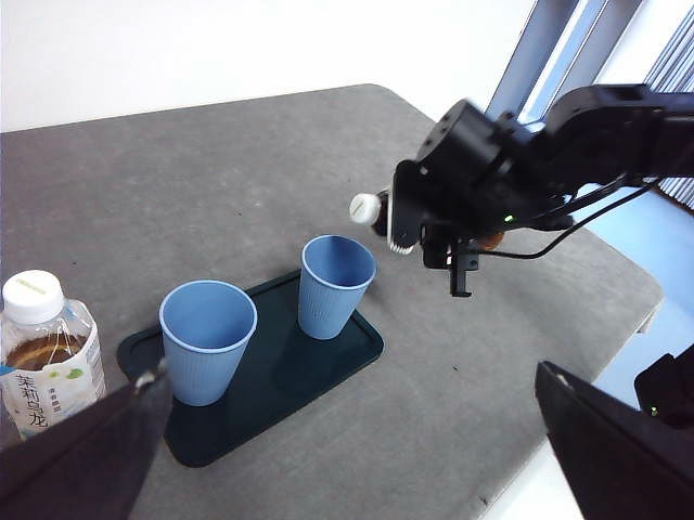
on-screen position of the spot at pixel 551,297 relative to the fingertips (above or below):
above
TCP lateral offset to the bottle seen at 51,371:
19.0 centimetres to the left
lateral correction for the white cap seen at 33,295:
left
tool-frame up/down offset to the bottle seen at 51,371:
10.1 centimetres down
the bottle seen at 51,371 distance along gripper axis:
15.9 centimetres
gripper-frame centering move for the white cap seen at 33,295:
19.2 centimetres to the left, 5.1 centimetres down
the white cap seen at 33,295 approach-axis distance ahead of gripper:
16.3 centimetres
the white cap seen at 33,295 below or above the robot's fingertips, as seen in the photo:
above
